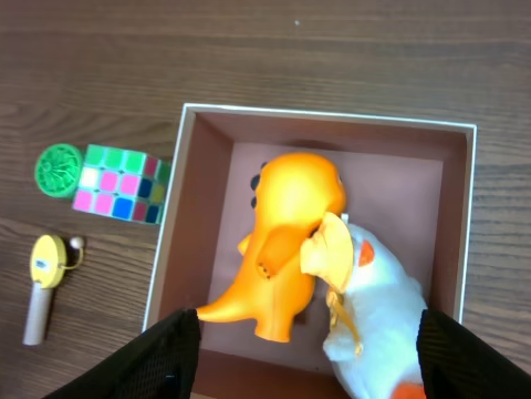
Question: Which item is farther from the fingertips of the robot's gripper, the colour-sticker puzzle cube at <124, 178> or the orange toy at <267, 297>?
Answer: The colour-sticker puzzle cube.

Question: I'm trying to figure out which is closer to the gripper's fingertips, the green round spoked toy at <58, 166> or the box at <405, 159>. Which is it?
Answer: The box.

